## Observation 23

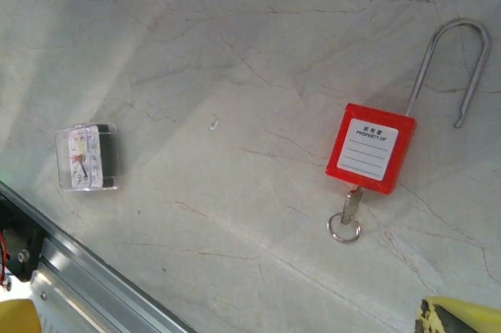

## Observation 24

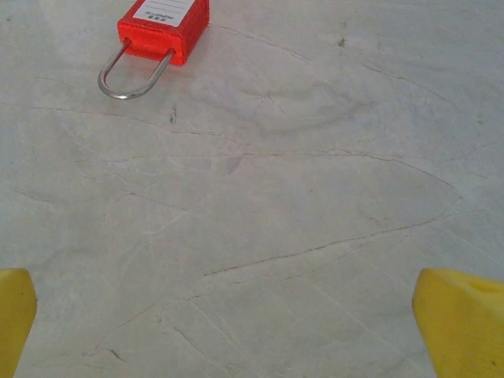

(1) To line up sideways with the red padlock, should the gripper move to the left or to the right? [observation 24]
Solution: left
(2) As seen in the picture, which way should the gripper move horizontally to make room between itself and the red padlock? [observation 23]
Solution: left
